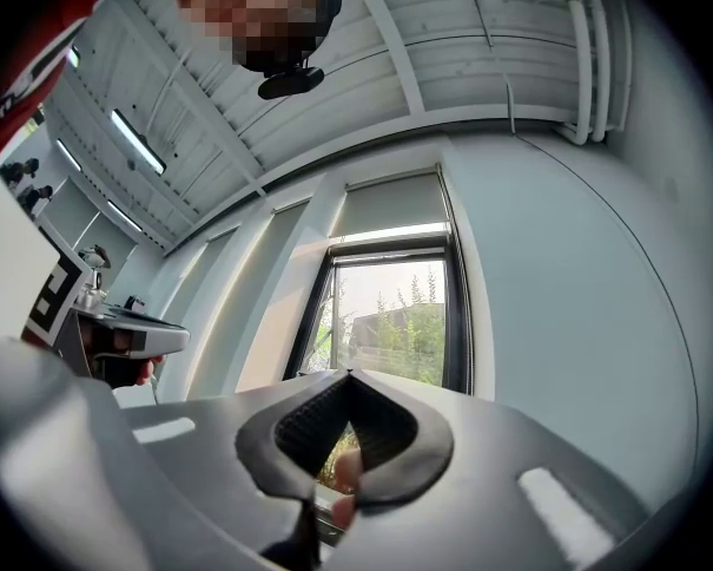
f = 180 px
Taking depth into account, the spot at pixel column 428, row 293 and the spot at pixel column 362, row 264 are 42.5 cm apart.
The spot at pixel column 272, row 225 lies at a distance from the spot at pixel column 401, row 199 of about 123.1 cm.
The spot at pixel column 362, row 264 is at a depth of 110.1 cm.
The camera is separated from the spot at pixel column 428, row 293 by 93.3 cm.
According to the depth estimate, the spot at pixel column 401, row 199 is 107.5 cm from the camera.
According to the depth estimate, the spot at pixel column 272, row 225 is 160.5 cm from the camera.
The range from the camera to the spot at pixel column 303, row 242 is 89.9 cm.
